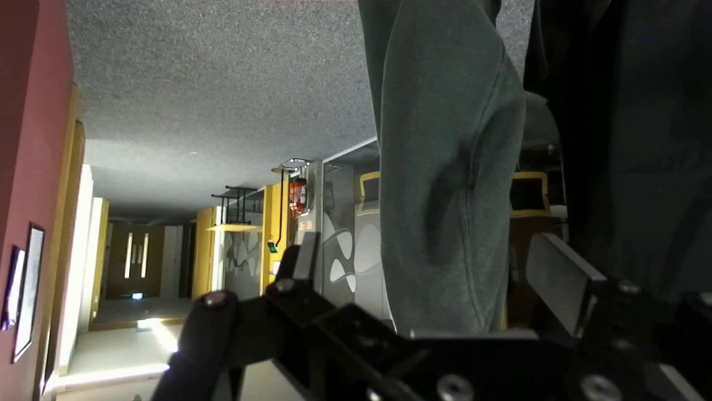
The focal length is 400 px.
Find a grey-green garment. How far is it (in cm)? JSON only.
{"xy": [446, 84], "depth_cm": 25.4}
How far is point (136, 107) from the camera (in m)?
3.451
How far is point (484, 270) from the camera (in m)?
0.250
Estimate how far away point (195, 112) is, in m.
3.581
